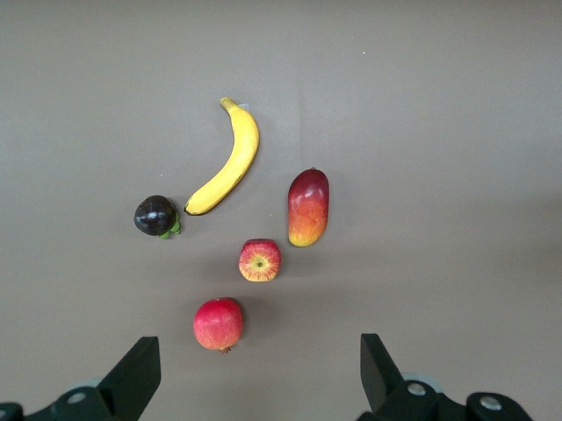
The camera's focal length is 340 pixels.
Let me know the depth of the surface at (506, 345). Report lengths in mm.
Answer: 585mm
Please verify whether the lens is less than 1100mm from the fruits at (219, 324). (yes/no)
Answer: Yes
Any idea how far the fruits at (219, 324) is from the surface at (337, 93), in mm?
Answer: 403mm
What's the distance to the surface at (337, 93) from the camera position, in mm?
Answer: 536mm
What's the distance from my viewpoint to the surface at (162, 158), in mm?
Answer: 546mm
